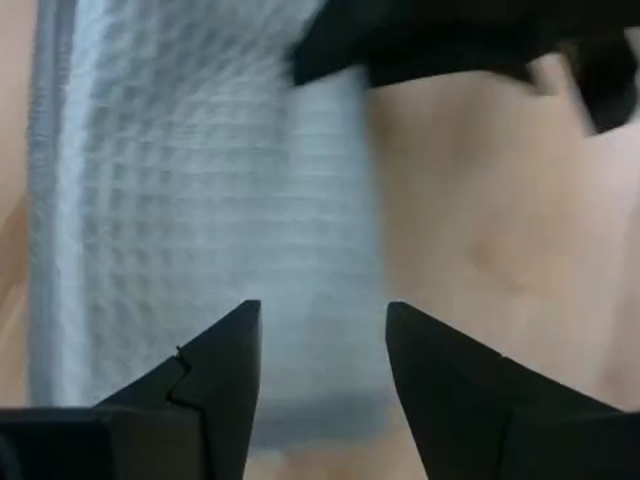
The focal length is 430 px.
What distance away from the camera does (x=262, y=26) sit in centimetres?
14.5

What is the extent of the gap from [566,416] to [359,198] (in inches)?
4.13

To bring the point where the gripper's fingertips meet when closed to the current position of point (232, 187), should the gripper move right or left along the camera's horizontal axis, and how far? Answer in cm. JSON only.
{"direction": "left", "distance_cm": 3.0}

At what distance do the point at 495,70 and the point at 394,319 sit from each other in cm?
8.9

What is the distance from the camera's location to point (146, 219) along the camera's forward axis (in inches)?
5.02

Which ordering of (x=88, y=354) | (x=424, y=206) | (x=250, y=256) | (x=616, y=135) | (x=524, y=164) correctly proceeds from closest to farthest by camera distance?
(x=88, y=354)
(x=250, y=256)
(x=424, y=206)
(x=524, y=164)
(x=616, y=135)

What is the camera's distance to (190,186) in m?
0.134

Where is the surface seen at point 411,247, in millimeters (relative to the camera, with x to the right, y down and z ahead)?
(35, 3, 172)

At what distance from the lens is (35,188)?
0.396 ft

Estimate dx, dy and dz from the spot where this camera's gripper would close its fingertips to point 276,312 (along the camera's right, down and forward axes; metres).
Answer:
(-0.016, 0.004, 0.030)

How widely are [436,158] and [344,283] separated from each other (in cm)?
7.0

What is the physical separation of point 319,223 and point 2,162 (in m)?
0.098

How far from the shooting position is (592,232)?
21.3 cm

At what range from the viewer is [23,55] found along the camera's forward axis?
0.124m

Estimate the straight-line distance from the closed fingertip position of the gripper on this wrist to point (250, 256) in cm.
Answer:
4.1

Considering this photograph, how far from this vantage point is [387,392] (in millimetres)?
157

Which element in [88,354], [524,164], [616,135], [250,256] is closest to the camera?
[88,354]

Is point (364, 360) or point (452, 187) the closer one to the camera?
point (364, 360)

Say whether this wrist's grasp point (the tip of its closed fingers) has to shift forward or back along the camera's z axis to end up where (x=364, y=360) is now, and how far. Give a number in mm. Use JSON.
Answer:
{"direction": "forward", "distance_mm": 44}

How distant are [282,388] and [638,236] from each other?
7.78 inches

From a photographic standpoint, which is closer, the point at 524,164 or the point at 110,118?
the point at 110,118

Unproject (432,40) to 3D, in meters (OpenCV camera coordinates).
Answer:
(0.034, -0.061, 0.136)

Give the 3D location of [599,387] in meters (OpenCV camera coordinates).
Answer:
(0.126, 0.067, 0.204)

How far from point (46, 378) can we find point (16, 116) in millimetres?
78

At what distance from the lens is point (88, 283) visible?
11.9 centimetres

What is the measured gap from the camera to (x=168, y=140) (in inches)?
5.21

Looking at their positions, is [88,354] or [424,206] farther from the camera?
[424,206]
